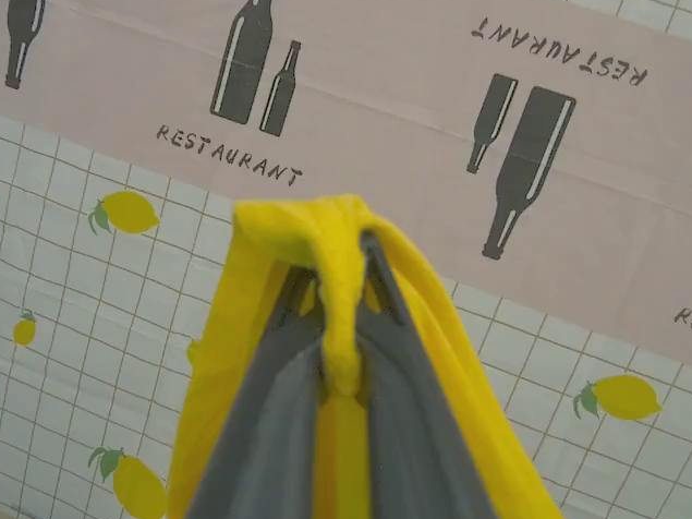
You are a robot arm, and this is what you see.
[request] Could you estimate how much farther the spot at x=2, y=493 is from the camera than the spot at x=681, y=348 (centimeters)? A rough figure will do.
[reply] About 16cm.
[request] How much distance separates the camera from the spot at x=59, y=346 (centimeters)? A rough figure will do.
[reply] 66cm.
[request] Find the distance between the spot at x=82, y=412 and the camera. (in centimeters) A rough figure will do.
[reply] 68cm.
[request] distance from camera to the spot at x=133, y=355 (centimeters)? A rough figure will do.
[reply] Depth: 65cm.
[request] What's the depth of the spot at x=23, y=178 in this frame (centimeters)? A rough figure will do.
[reply] Its depth is about 61cm.
[request] Has the spot at x=57, y=506 got more than 50cm of space between it and the camera? Return a boolean.
[reply] true
[request] Straight-line distance, the spot at x=82, y=412 to the spot at x=57, y=506 (centimeters)? A rough figure will do.
[reply] About 15cm, straight-line.
